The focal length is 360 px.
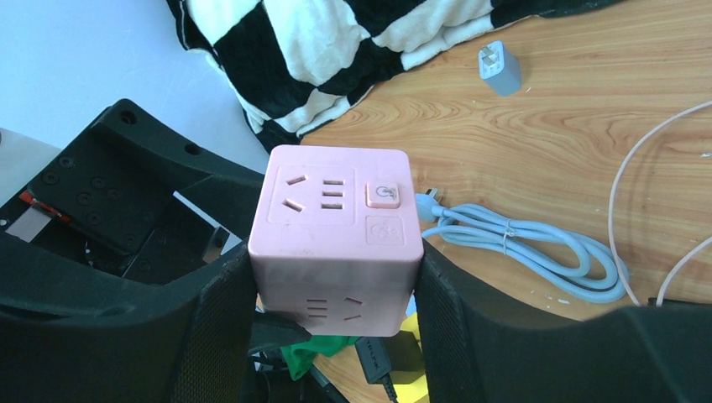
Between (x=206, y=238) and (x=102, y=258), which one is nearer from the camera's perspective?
(x=102, y=258)

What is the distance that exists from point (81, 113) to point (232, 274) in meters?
0.59

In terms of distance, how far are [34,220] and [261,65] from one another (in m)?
0.45

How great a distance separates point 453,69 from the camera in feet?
1.54

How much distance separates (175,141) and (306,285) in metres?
0.11

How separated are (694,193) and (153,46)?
0.70m

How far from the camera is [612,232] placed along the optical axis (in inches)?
10.76

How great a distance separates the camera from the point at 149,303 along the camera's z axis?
0.273ft

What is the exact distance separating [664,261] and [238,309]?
1.006 ft

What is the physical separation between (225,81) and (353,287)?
2.065 feet

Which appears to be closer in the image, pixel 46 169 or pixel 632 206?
pixel 46 169

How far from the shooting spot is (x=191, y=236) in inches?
8.09

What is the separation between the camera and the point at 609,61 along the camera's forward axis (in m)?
0.33

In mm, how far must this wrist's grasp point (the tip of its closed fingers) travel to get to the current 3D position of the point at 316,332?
38

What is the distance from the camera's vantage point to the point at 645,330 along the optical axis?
0.03 m

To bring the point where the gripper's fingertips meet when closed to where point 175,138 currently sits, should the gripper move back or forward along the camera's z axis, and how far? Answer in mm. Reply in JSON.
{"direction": "forward", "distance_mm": 34}

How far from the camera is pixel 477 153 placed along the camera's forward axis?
16.09 inches

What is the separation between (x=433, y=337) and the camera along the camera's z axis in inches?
4.31

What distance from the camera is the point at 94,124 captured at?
0.17m

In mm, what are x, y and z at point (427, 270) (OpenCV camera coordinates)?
(24, 23, 115)

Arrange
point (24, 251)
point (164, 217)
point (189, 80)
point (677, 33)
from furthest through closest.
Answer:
point (189, 80)
point (677, 33)
point (164, 217)
point (24, 251)

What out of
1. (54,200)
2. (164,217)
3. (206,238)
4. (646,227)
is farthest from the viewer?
(646,227)

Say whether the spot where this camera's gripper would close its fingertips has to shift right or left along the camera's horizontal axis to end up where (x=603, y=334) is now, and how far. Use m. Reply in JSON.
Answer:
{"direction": "right", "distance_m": 0.034}

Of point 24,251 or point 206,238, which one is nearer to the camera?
point 24,251

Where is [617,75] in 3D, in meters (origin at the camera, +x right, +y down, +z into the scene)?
(0.240, -0.112, 0.324)

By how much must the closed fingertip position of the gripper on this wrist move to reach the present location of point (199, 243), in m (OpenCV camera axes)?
(-0.083, 0.006, 0.059)

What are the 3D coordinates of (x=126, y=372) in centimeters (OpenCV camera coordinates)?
(-3.8, 2.9, 6.0)
